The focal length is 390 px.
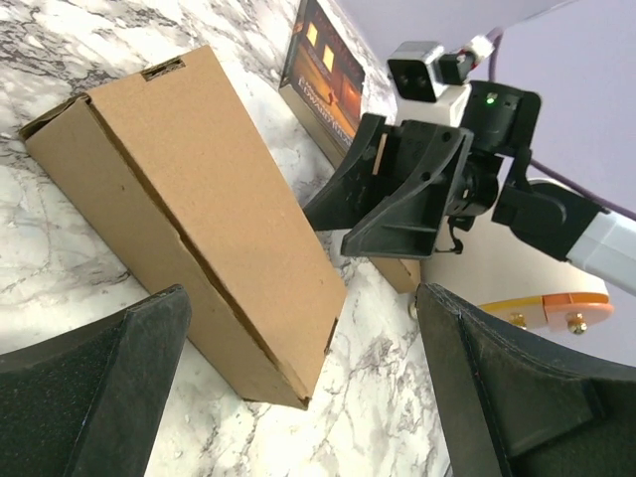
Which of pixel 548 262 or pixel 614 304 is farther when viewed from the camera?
pixel 614 304

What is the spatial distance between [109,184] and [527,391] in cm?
15.8

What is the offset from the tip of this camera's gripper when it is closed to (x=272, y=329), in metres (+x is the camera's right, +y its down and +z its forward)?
(-0.018, 0.025, 0.048)

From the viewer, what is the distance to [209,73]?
196 millimetres

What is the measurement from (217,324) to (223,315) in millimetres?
12

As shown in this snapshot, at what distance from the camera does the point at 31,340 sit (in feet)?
0.495

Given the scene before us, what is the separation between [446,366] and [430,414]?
50.7 centimetres

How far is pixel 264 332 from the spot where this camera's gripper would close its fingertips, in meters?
0.054

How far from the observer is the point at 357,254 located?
271 mm

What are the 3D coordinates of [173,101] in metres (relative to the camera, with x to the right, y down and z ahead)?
(-0.065, -0.062, 0.169)

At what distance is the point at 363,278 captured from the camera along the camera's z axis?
453mm

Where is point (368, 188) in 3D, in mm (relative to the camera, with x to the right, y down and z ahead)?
(40, -48, 340)

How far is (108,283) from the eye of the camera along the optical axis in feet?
0.603

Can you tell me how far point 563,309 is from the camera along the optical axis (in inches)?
19.04

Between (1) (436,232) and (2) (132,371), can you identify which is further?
(1) (436,232)

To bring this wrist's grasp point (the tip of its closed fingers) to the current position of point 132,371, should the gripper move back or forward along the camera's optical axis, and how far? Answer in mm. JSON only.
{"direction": "back", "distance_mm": 47}

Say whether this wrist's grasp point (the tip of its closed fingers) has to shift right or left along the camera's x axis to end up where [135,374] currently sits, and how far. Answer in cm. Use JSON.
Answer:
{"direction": "left", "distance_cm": 4.3}

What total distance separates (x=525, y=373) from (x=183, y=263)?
14.0 cm

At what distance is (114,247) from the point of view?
187 mm

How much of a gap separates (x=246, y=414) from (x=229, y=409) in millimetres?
17

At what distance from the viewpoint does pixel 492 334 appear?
92 mm

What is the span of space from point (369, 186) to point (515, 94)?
149 mm

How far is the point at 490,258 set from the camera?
517 mm

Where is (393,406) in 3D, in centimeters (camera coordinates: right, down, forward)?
(8.2, 18.8, 44.8)

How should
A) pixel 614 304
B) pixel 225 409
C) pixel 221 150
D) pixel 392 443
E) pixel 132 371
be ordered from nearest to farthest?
pixel 132 371 → pixel 221 150 → pixel 225 409 → pixel 392 443 → pixel 614 304

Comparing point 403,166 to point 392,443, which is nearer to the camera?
point 403,166

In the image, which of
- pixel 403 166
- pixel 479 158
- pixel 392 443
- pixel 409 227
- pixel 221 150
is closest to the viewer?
pixel 221 150
